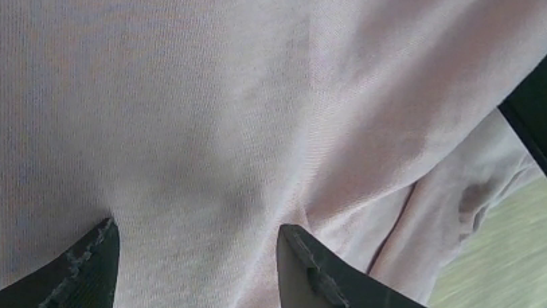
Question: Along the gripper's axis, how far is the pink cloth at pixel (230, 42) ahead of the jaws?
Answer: 3.6 centimeters

